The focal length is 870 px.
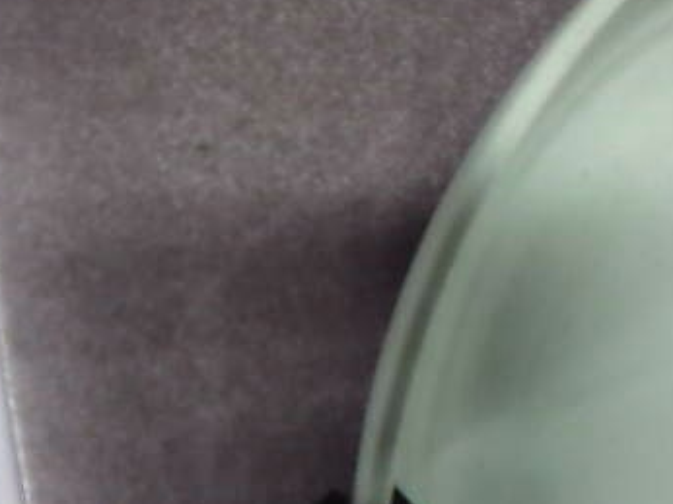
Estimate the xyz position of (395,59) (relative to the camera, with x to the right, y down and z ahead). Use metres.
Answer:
(0.011, -0.036, 0.167)

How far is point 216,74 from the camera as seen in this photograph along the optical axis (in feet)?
0.513

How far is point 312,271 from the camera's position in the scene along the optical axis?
165 millimetres

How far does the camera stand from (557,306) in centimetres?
13.5

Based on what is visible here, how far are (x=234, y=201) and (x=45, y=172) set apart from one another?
32 millimetres

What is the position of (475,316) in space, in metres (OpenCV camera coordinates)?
(0.020, 0.009, 0.128)

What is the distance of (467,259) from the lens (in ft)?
0.375

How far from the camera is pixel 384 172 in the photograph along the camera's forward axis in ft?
0.551

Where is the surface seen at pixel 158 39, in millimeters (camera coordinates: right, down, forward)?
(-30, -36, 153)

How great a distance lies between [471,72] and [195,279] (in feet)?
0.218

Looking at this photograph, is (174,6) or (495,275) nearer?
(495,275)

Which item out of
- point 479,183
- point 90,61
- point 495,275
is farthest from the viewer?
point 90,61

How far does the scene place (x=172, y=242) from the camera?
0.156 m

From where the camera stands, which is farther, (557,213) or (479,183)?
(557,213)

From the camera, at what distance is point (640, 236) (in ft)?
0.450

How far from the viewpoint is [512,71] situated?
6.89 inches

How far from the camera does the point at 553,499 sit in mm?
139

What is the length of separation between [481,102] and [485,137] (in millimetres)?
50

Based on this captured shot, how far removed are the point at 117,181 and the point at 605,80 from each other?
8.1 centimetres

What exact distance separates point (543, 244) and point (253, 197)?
2.16 inches

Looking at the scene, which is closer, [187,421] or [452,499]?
[452,499]

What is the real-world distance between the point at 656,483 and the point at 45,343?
0.353ft

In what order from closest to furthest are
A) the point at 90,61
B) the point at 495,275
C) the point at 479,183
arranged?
the point at 479,183 → the point at 495,275 → the point at 90,61
